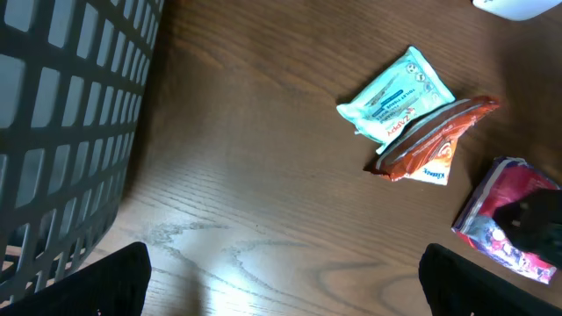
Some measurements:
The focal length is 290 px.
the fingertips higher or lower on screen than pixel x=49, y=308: Higher
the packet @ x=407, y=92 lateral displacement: Right 0.148 m
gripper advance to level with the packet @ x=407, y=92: 0.268 m
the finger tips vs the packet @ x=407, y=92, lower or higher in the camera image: Lower
